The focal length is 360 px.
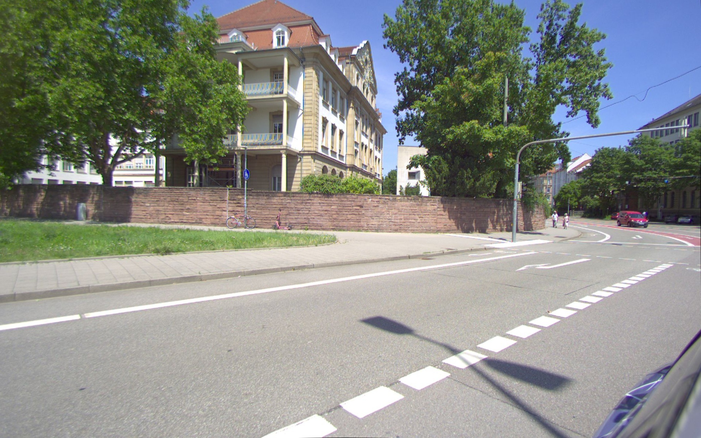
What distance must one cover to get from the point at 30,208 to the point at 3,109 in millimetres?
7976

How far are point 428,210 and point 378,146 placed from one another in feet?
150

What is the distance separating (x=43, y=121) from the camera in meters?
21.6

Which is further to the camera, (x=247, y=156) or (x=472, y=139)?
(x=247, y=156)

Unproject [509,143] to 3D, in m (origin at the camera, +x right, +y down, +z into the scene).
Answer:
(11.27, -4.76, 25.01)

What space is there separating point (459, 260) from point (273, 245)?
618cm

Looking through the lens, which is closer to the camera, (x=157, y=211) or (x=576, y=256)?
(x=576, y=256)

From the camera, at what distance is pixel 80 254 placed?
905 centimetres

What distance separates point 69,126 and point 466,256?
24127 mm

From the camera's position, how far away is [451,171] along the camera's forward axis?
23306 mm

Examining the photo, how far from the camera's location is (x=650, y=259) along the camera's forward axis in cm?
1252

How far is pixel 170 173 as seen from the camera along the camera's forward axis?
123 feet

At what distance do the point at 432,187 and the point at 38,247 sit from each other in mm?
20083

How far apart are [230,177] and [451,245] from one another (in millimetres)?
26662

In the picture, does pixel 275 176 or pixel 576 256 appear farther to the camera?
pixel 275 176

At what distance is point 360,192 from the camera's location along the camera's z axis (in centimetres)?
2282

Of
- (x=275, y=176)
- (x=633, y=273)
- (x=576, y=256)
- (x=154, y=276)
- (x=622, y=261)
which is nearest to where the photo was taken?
(x=154, y=276)

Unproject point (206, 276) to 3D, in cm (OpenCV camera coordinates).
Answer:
(-307, 131, 800)

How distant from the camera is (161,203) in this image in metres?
22.5

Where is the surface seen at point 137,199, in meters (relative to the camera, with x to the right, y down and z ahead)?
(-13.26, -0.94, 23.02)

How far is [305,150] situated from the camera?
3354 centimetres

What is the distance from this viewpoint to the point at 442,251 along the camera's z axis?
13675mm

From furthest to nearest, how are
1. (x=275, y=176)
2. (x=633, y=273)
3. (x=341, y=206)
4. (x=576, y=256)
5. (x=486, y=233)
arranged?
1. (x=275, y=176)
2. (x=486, y=233)
3. (x=341, y=206)
4. (x=576, y=256)
5. (x=633, y=273)
